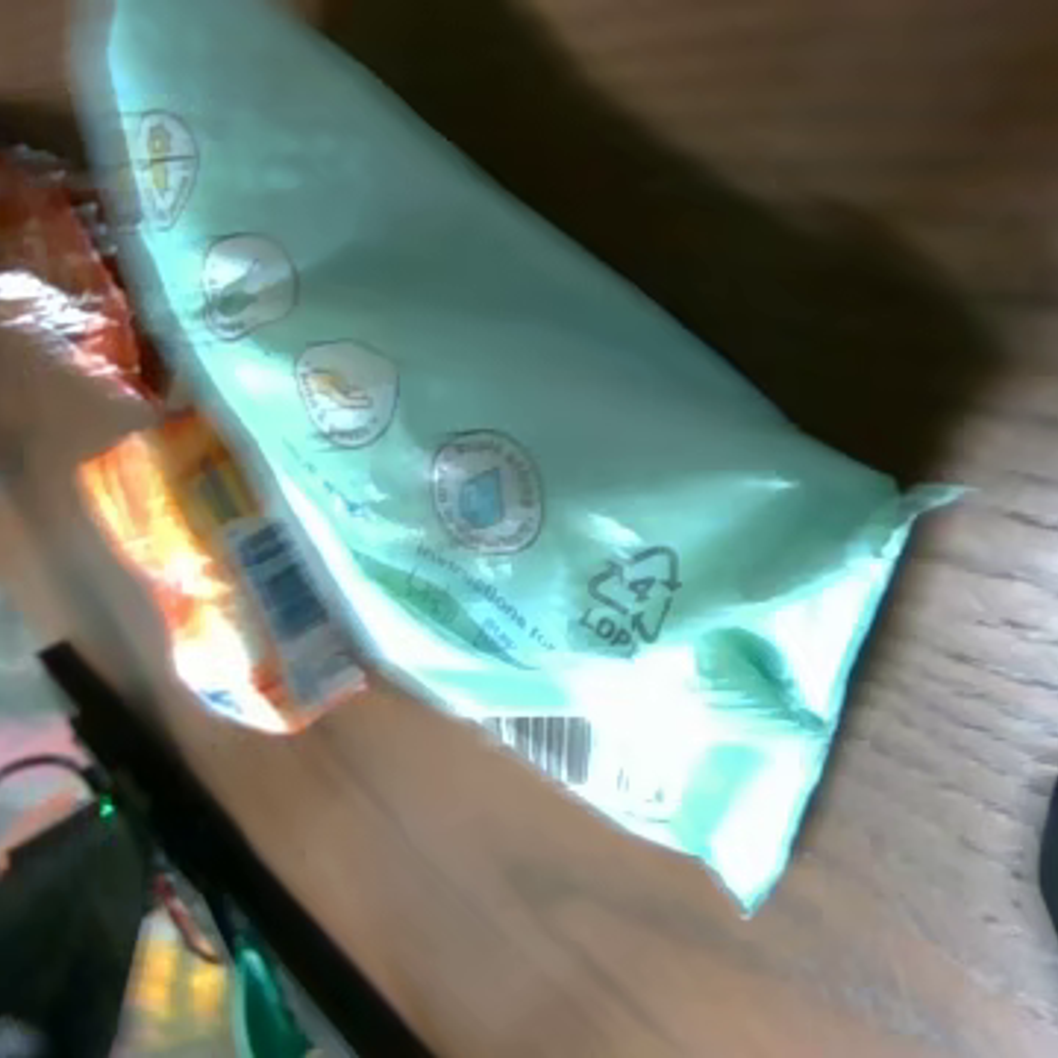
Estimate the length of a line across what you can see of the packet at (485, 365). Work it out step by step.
Actual size ≈ 4.6 cm
Endpoints: (330, 583), (571, 246)
Apparent size = √((571 - 330)² + (583 - 246)²) = 414 px
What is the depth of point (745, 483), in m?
0.082
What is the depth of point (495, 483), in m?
0.090
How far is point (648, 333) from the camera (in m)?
0.099
